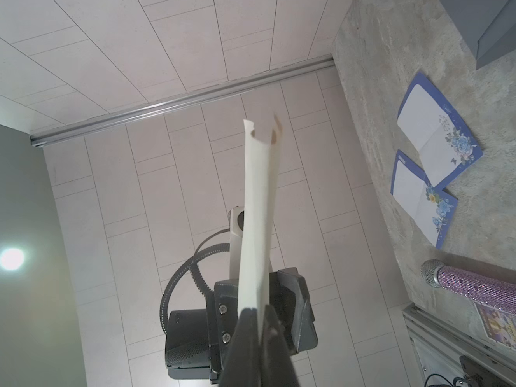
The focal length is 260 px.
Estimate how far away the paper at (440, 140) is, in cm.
45.1
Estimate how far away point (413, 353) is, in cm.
73.6
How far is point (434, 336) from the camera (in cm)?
60.2
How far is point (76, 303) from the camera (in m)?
0.745
